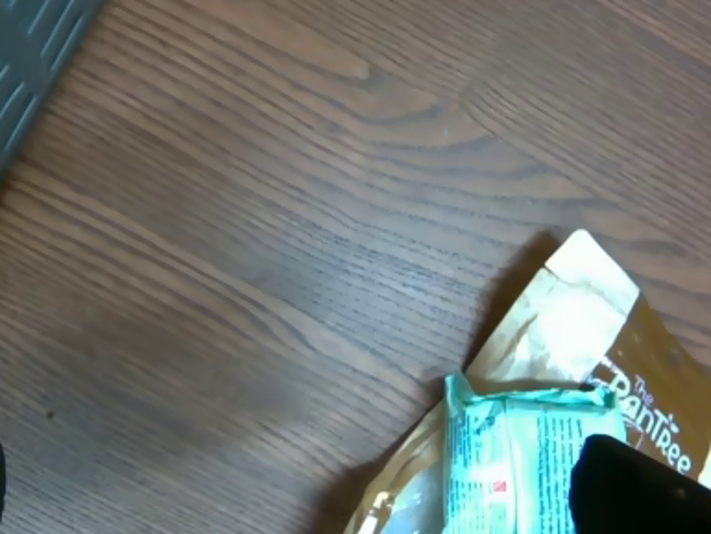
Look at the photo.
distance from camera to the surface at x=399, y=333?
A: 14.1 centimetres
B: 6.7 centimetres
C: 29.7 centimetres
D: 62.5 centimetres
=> C: 29.7 centimetres
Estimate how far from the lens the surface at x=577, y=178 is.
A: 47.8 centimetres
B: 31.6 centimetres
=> B: 31.6 centimetres
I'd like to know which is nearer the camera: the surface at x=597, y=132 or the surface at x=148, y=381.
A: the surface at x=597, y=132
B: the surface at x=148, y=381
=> B: the surface at x=148, y=381
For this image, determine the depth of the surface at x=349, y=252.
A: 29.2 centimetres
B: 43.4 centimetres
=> A: 29.2 centimetres
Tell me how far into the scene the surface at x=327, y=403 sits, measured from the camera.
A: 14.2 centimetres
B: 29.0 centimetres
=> B: 29.0 centimetres
